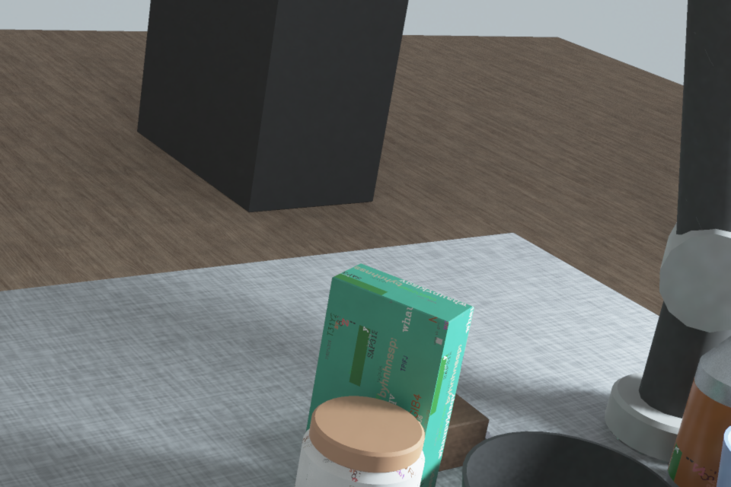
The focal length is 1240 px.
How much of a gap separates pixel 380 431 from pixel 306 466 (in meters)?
0.053

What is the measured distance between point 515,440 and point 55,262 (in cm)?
234.0

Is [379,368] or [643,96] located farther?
[643,96]

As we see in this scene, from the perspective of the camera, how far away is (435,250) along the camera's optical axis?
4.659ft

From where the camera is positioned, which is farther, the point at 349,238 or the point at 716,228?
the point at 349,238

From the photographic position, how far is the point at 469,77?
575.1 centimetres

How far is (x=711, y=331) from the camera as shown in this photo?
1.005m

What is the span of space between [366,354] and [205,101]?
3.015 meters

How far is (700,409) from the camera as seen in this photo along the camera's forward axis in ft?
3.150

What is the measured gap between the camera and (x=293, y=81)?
3542mm

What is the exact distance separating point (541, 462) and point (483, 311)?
362 mm

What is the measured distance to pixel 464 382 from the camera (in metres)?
1.124

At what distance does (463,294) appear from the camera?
1315 millimetres

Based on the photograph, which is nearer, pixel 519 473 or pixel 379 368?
pixel 379 368

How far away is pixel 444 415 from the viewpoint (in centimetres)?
85.7

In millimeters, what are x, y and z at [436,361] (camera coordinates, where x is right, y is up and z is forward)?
(47, -78, 819)

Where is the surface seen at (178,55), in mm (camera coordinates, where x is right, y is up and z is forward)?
(-586, 588, 3886)
